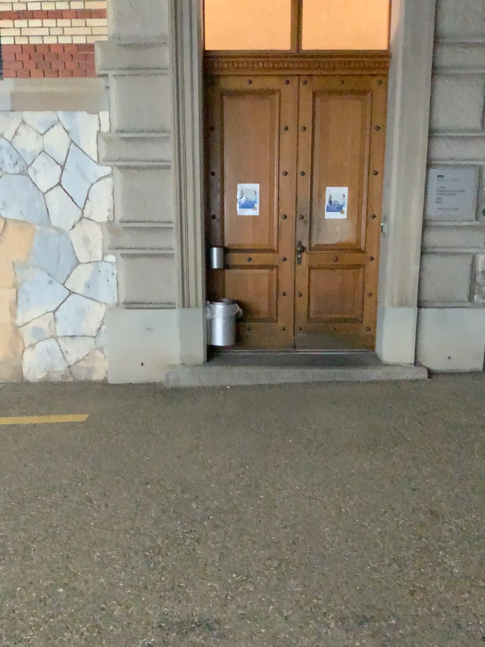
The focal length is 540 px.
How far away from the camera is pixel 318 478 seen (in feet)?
10.6

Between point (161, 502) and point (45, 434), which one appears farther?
point (45, 434)

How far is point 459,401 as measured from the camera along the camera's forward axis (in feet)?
14.1

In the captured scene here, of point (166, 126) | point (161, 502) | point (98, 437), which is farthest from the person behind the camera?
point (166, 126)

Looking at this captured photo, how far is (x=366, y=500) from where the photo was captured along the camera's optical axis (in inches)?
116

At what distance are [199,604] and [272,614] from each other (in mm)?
308

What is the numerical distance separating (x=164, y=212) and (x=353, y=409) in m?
2.39

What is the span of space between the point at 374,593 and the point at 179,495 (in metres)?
1.24

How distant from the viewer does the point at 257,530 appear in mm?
2713

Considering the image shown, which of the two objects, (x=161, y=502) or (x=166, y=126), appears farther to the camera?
(x=166, y=126)

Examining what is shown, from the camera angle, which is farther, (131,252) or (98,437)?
(131,252)

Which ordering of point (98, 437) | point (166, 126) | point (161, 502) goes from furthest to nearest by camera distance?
1. point (166, 126)
2. point (98, 437)
3. point (161, 502)

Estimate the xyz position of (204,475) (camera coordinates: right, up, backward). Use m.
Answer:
(-0.23, -0.98, -3.30)

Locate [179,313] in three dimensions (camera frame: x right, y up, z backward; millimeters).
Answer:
(-577, 28, -4977)

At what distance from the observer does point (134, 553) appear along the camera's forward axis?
2.56 meters

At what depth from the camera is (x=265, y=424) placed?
4051 millimetres

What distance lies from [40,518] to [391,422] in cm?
248

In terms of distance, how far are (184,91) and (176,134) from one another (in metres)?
0.36

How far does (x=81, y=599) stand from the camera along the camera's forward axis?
7.45 feet

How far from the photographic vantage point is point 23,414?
14.3ft

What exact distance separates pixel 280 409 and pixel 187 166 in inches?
89.0

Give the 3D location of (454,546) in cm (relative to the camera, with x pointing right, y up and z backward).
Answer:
(101, -108, -253)

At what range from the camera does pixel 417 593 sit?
2.24 meters
